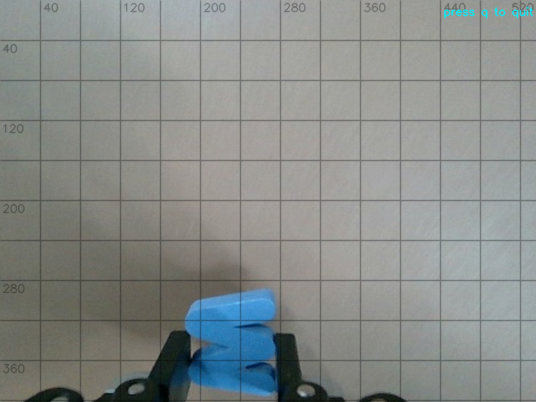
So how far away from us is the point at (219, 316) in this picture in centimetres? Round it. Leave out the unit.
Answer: 14
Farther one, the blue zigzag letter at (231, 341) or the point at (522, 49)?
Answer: point at (522, 49)
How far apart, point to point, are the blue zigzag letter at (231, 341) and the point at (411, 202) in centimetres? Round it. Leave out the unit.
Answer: 9
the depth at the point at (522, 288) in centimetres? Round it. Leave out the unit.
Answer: 18
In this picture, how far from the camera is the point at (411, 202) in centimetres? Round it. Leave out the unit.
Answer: 17
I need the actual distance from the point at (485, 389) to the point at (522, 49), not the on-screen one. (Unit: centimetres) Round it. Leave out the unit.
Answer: 14
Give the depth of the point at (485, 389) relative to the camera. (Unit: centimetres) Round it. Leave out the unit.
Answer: 18
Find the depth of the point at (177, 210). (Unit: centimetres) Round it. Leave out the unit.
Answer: 17
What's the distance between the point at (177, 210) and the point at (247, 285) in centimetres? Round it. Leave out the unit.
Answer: 4
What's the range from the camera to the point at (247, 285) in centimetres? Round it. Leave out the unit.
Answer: 18
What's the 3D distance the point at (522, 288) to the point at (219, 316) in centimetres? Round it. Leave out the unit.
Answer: 13
